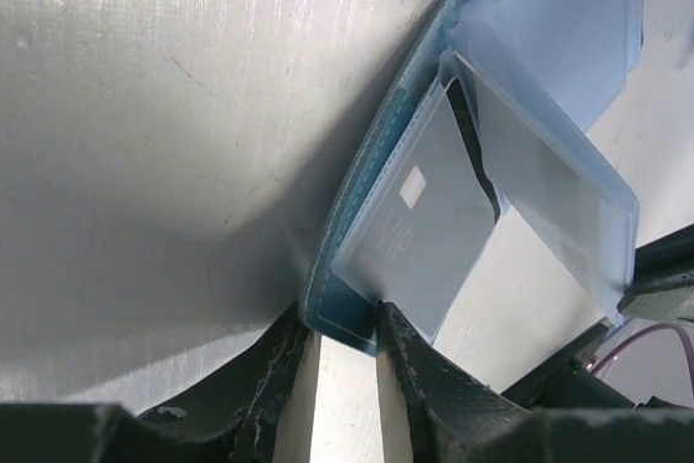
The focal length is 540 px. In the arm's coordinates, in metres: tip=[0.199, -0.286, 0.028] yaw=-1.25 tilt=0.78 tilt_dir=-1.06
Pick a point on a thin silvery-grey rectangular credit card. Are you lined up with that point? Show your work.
Thin silvery-grey rectangular credit card: pixel (415, 241)
Spot straight below the gripper: (325, 294)
Gap right in the image ≈ 0.021 m
Gap up in the image ≈ 0.015 m
Image right, in the arm's axes = (cos(yaw), sin(yaw)) = (cos(-1.25), sin(-1.25)) = (0.315, -0.949)
Image up, in the arm's axes = (-sin(yaw), cos(yaw)) = (0.949, 0.315)
Move = gap right × image right + gap up × image up = 0.021 × (0.315, -0.949) + 0.015 × (0.949, 0.315) = (0.021, -0.015) m
Target = tip + move = (0.199, -0.286) + (0.021, -0.015) = (0.220, -0.301) m
Distance to move = √(0.021² + (-0.015)²) = 0.026 m
Lined up (within 0.02 m)? 0.026 ≥ 0.02, so no
